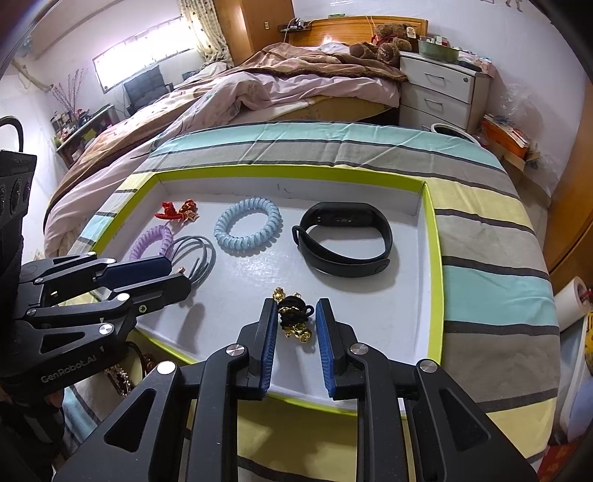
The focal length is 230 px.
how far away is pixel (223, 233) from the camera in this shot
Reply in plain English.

Pixel (223, 233) sits about 17.3 cm away.

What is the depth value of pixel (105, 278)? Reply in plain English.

Estimated at 11.5 cm.

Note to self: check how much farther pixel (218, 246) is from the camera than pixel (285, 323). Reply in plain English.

5.2 cm, approximately.

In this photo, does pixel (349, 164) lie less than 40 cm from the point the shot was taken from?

Yes.

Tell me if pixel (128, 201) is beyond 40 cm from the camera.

No.

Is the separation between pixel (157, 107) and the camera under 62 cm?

No.

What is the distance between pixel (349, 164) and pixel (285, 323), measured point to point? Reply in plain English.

I get 16.9 cm.

